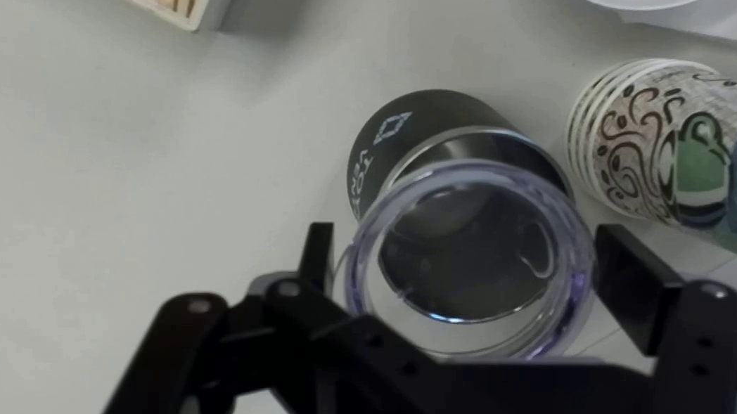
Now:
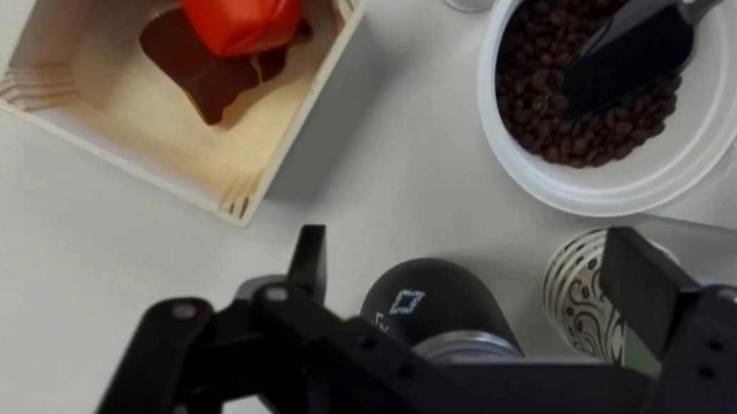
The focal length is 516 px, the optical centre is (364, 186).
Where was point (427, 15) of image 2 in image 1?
out of view
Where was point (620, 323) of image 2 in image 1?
[670, 140]
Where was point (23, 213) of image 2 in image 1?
out of view
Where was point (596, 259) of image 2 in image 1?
[633, 85]
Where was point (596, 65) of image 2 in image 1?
out of view
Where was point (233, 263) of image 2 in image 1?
[198, 116]
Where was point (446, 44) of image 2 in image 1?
out of view
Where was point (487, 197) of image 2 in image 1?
[498, 24]
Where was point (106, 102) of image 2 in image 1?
out of view
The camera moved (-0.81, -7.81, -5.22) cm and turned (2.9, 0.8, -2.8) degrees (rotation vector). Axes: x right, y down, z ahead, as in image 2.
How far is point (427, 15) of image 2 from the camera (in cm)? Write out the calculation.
In image 1: out of view, so can't triangulate
Depth ~ 30.6 cm
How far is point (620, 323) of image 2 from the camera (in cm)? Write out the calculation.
In image 1: (670, 140)
Lens distortion: small
Corrected for the turn = (670, 140) rotated by (-2.9, -0.8, 2.8) degrees = (661, 181)
Shift in y = 181 - 323 = -142 px
Pixels from centre = 181 - 186 = -5 px
Depth = (focal length * move down - pixels from centre * move ahead) / shift = (516 * (-7.81) - (-5) * (-5.22)) / (-142) = (-4029.96 - 26.1) / (-142) = -4056.06 / (-142) = 28.6 cm
